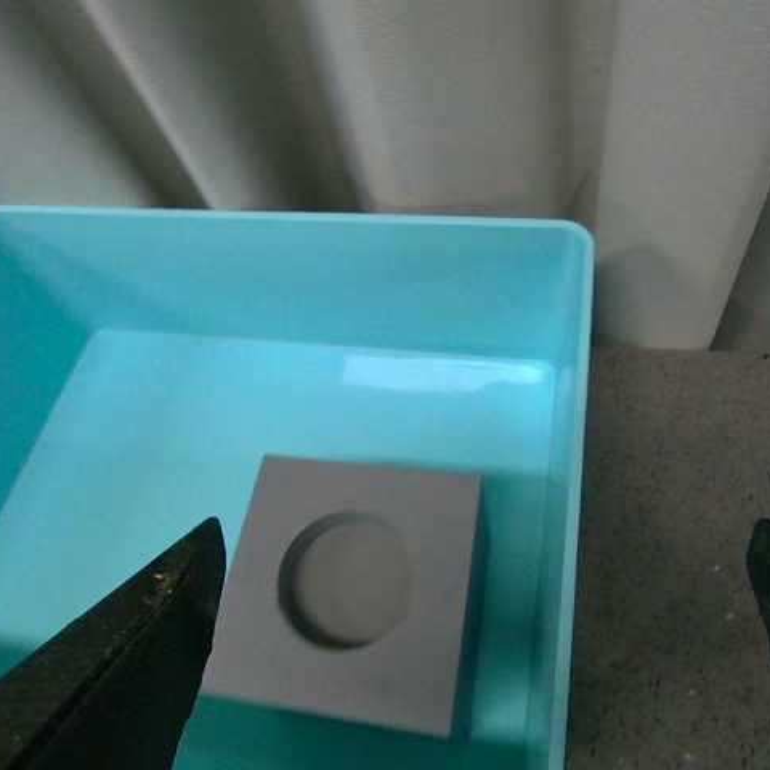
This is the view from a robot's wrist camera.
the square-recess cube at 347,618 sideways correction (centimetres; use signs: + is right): -3.5
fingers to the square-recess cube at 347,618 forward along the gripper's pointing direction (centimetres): 8.4
